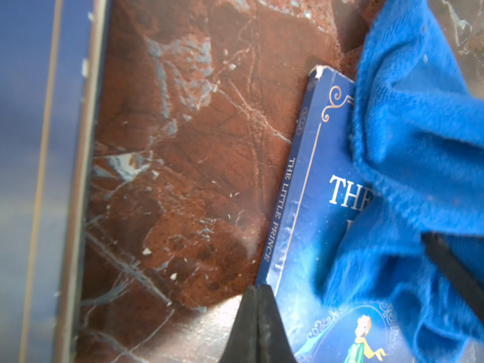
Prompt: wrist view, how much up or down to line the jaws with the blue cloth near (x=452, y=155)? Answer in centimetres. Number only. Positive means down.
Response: -5.3

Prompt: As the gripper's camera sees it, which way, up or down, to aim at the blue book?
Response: up

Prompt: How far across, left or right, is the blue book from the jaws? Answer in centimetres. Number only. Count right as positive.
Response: 3.5

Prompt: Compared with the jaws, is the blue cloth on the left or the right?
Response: right

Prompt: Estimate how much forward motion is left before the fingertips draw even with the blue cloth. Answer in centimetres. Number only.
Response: 3.3

